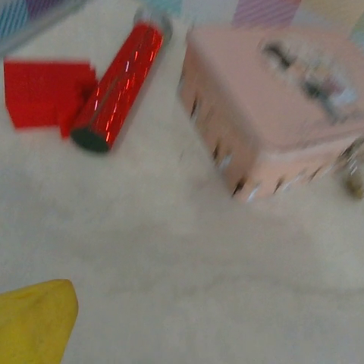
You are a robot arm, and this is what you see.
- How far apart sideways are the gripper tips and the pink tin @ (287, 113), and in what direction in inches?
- 2.4 inches right
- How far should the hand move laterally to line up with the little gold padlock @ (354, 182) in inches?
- 6.1 inches right
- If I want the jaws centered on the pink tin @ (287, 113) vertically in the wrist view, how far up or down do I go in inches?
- 0.4 inches up
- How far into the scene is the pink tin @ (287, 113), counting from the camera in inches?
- ~10.9 inches
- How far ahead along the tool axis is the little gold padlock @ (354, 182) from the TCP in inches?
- ~9.7 inches
